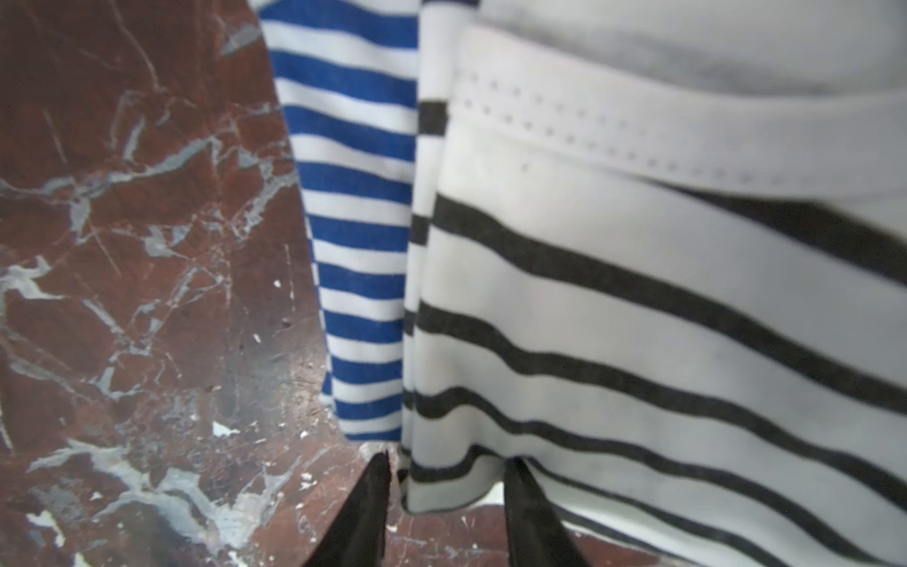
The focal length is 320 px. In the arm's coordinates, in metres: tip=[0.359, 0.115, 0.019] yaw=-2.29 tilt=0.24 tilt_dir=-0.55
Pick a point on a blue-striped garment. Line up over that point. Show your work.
Blue-striped garment: pixel (341, 48)
Where the gripper would land: (445, 466)
Gap right in the picture ~ -0.019 m
Gap up in the picture ~ 0.098 m
Picture right, in the arm's axes = (cos(yaw), sin(yaw)) = (cos(-2.29), sin(-2.29)) = (-0.659, -0.752)
Picture up, in the arm's axes = (-sin(yaw), cos(yaw)) = (0.752, -0.659)
Move = gap right * picture right + gap up * picture up = -0.019 * (-0.659, -0.752) + 0.098 * (0.752, -0.659) = (0.086, -0.050) m
Goal = tip + move = (0.359, 0.115) + (0.086, -0.050) = (0.445, 0.065) m
Distance to move = sqrt(0.086**2 + (-0.050)**2) = 0.099 m
Lined up to begin with (within 0.02 m)? 0.099 >= 0.02, so no
